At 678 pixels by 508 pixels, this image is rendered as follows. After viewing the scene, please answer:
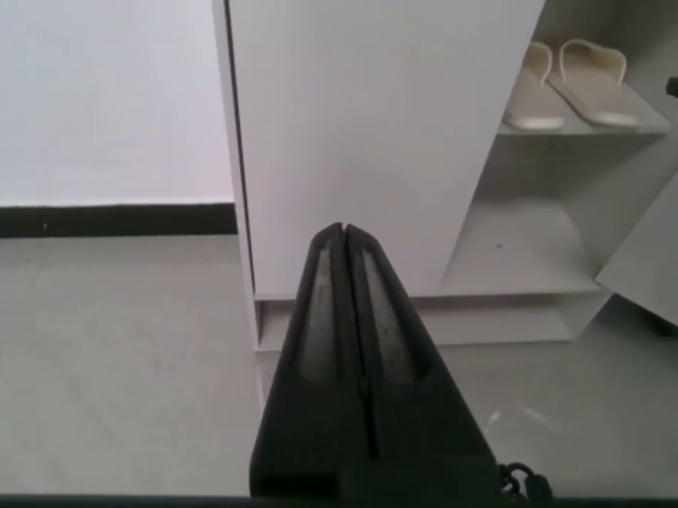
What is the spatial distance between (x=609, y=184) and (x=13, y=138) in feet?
3.096

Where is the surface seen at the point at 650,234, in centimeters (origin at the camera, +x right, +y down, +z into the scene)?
(39.9, -2.4, 61.8)

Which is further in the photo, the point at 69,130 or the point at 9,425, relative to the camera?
the point at 69,130

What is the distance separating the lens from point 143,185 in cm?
82.4

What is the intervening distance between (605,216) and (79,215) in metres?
0.895

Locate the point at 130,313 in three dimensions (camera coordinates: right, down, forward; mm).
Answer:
(-367, 105, 775)

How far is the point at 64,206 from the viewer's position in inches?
32.64

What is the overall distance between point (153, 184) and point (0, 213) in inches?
11.84

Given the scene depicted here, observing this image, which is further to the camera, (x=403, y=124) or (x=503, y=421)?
(x=503, y=421)

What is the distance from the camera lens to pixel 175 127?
0.754 metres

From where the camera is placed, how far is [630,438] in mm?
721

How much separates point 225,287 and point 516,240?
1.642ft

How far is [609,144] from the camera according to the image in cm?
69.1

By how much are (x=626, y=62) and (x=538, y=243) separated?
27.1 cm

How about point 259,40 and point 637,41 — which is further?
point 637,41

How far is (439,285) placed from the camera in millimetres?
678

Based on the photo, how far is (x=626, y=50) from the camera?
65.8cm

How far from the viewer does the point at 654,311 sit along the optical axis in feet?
2.177

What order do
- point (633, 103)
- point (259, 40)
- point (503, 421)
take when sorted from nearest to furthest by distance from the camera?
1. point (259, 40)
2. point (633, 103)
3. point (503, 421)

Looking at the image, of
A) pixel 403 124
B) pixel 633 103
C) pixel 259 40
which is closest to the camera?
pixel 259 40

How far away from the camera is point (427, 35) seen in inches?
16.15

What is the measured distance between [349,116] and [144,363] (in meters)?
0.522

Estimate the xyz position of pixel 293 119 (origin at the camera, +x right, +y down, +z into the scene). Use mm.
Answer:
(-47, -131, 448)
